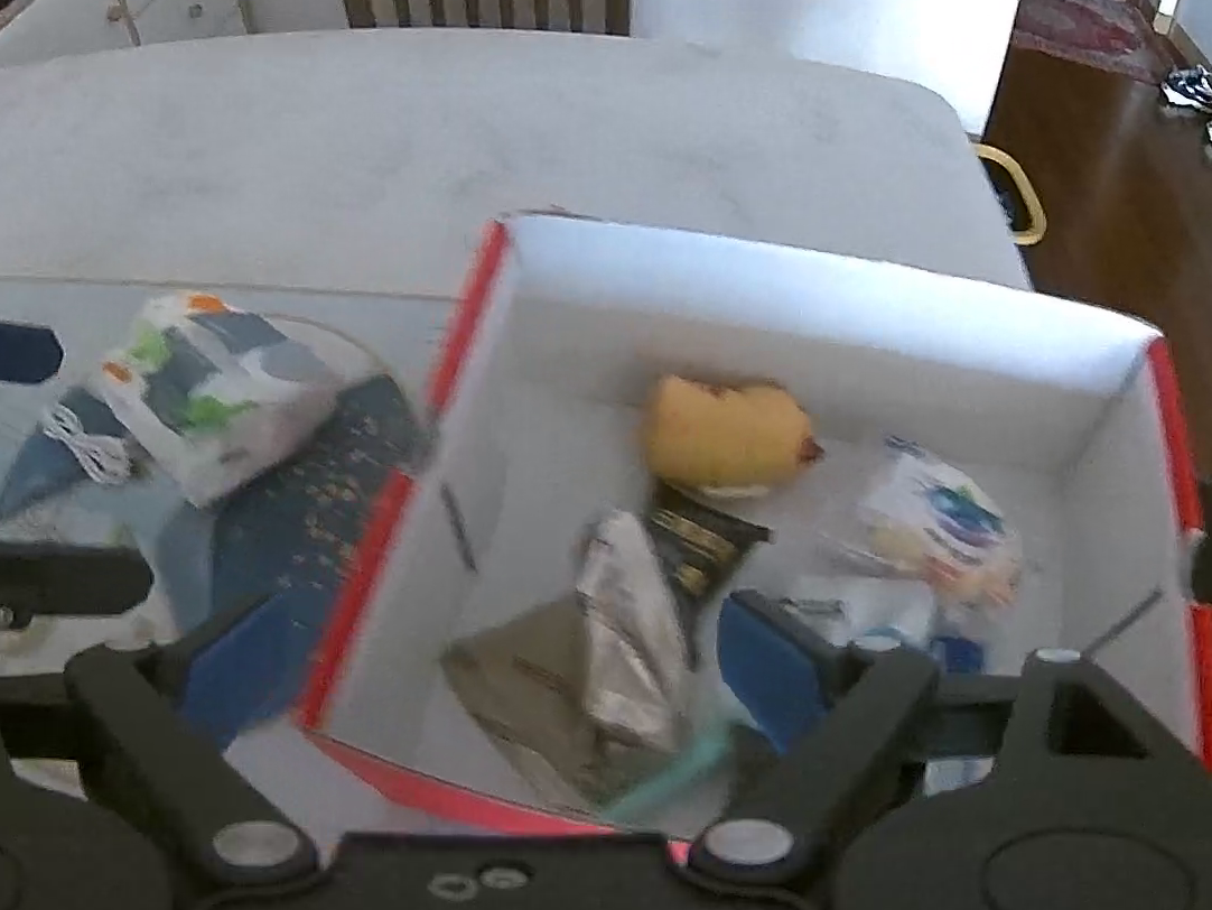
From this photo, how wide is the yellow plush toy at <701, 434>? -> 4 cm.
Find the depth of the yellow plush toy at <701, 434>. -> 33 cm.
